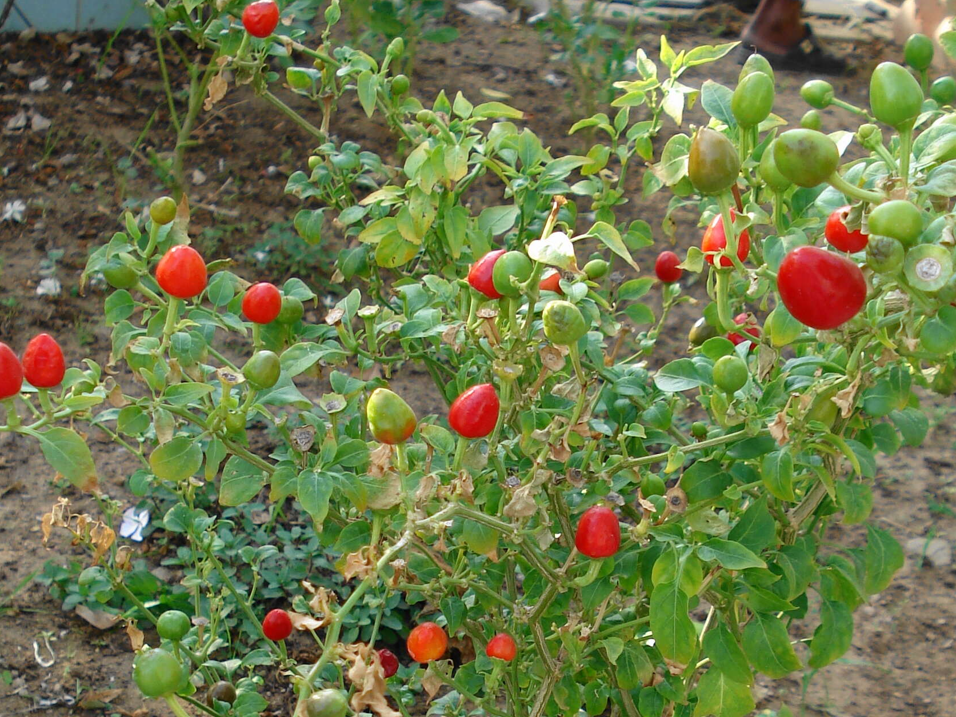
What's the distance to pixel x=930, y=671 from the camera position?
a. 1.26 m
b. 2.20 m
b. 2.20 m
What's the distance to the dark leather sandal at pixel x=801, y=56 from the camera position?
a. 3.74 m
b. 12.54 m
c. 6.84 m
a. 3.74 m
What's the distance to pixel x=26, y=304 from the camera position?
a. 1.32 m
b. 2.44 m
b. 2.44 m
